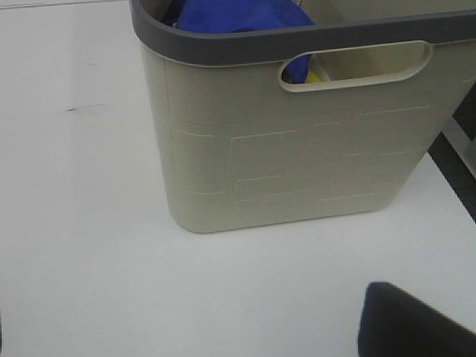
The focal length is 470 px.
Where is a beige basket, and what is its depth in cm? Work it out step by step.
Position in the image: (293, 146)
Endpoints: (151, 108), (454, 108)
Size in pixels = 454 − 151 = 303 px
Physical size ≈ 21.7 cm
Depth = focal length × physical size / size in pixels = 470 × 21.7 / 303 = 33.7 cm
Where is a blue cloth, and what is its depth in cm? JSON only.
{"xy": [242, 8], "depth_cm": 49.5}
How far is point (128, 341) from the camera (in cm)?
37.3
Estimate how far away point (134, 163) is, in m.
0.495
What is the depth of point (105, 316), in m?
0.387
